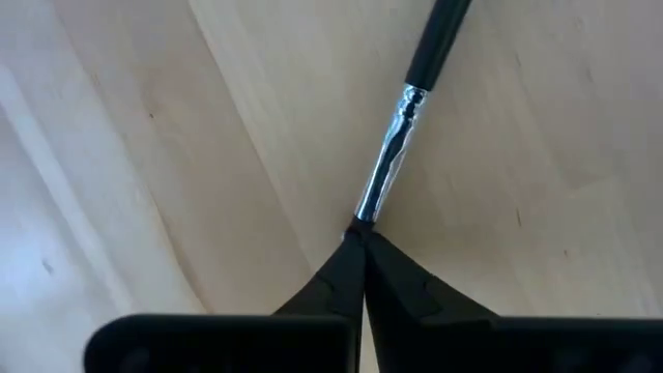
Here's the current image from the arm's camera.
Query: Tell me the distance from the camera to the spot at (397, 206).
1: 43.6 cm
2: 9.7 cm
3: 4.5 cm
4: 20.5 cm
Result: 2
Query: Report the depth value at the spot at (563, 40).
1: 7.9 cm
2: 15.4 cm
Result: 1
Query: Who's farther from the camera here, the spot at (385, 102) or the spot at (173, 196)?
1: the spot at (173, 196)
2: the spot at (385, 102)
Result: 1
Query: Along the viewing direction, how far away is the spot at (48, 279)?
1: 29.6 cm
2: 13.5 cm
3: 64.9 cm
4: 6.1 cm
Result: 2
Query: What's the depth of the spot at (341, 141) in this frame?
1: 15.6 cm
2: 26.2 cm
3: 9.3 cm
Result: 3
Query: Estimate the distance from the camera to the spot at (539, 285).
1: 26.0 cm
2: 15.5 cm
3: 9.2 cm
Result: 3
